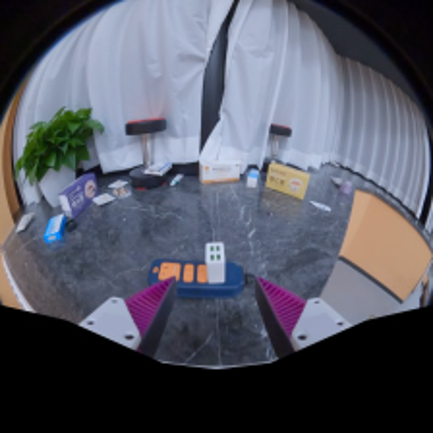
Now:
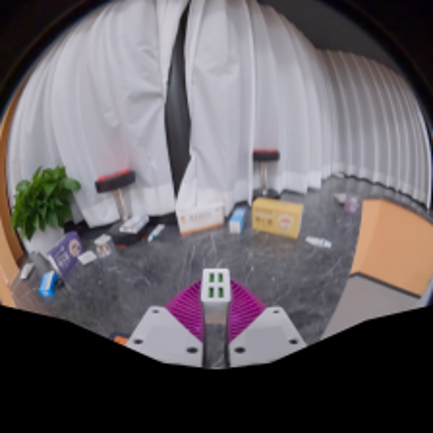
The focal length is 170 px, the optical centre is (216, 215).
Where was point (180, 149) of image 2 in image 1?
[212, 109]
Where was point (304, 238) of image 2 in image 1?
[308, 201]
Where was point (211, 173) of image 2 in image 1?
[236, 134]
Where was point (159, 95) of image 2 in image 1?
[202, 60]
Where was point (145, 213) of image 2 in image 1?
[168, 161]
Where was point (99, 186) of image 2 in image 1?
[130, 128]
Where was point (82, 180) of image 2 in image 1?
[107, 124]
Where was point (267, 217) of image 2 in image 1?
[280, 178]
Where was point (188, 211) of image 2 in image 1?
[211, 163]
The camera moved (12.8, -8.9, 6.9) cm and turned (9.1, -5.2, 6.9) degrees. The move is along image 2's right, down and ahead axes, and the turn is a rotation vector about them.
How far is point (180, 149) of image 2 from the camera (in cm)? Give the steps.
Same point in image 1: (212, 109)
Lens distortion: too large to triangulate
Depth: about 58.8 cm
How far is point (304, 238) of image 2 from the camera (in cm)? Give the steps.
Same point in image 1: (308, 201)
Lens distortion: too large to triangulate
Depth: about 51.9 cm
